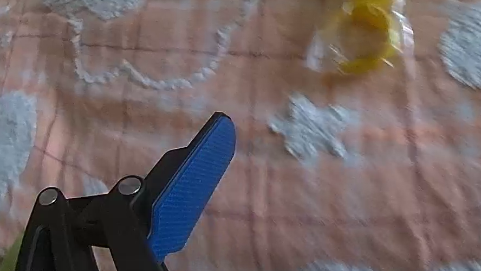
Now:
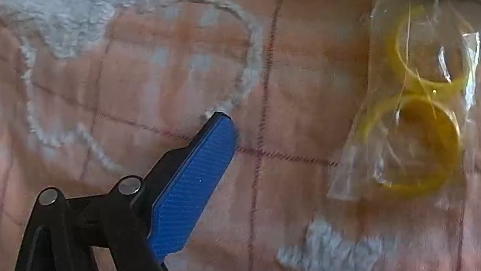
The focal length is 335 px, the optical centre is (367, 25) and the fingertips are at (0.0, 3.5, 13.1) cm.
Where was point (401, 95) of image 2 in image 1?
[350, 3]
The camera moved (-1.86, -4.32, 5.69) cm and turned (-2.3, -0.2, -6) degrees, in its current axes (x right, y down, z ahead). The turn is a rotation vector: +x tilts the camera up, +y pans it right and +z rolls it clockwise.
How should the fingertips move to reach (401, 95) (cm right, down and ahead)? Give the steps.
Match in image 1: (350, 3)
Lens distortion: small
With the camera's turn undone = (350, 3) rotated by (2.3, 0.2, 6) degrees = (354, -12)
Disparity in y = -12 − 95 = -107 px
Pixels from centre = -12 − 25 = -37 px
Depth = (focal length × move down − pixels from centre × move ahead) / disparity = (335 × (-4.32) − (-37) × 5.69) / (-107) = (-1447.2 − (-210.53)) / (-107) = -1236.67 / (-107) = 11.6 cm
Right of the camera = (x − centre x) × depth / focal length = (401 − 367) × 11.6 / 335 = 1.2 cm
Down from the camera = (y − centre y) × depth / focal length = (95 − 25) × 11.6 / 335 = 2.4 cm
Offset = (right, down, depth) − fingertips = (1.2, 2.4, 11.6) − (0.0, 3.5, 13.1) = (1.2, -1.1, -1.5) cm
Would closing now pinch that exact spot? maybe
